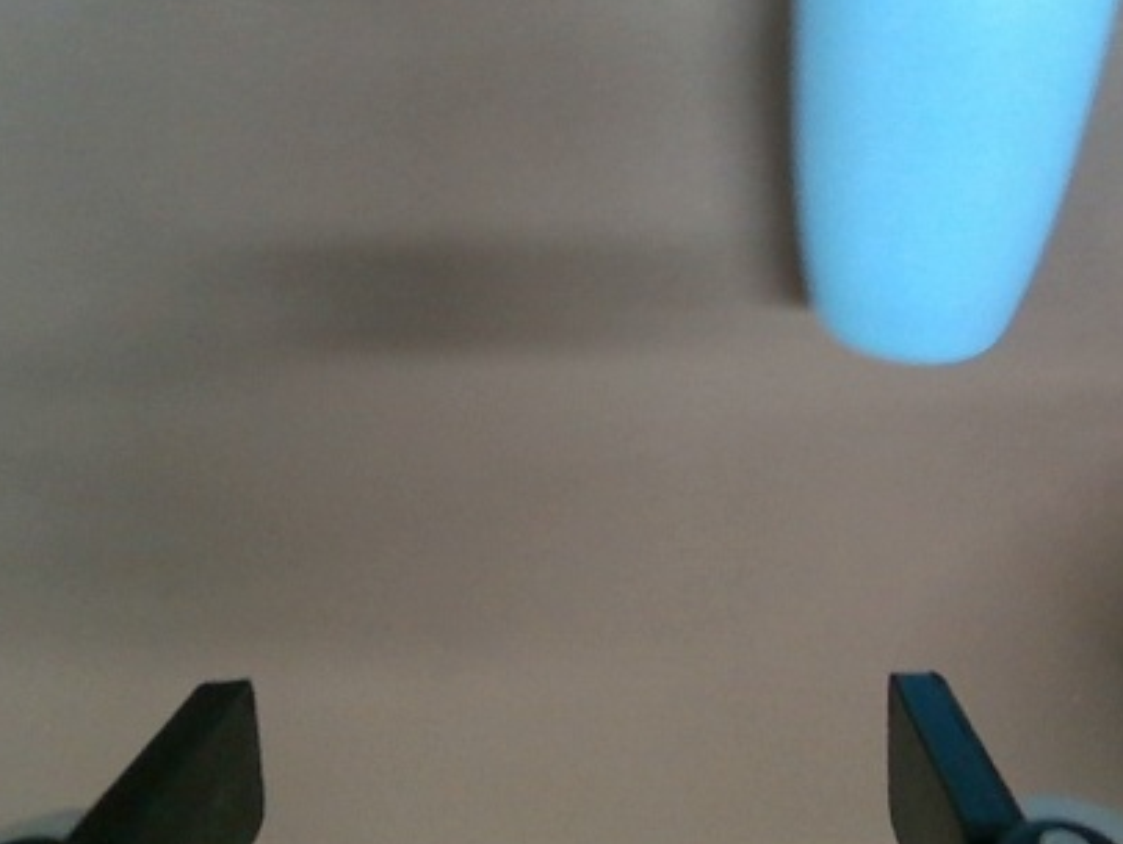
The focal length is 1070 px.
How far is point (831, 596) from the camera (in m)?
0.374
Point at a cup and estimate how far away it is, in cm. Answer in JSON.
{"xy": [950, 42], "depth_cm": 24.0}
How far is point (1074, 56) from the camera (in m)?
0.247
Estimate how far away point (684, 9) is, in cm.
30.1
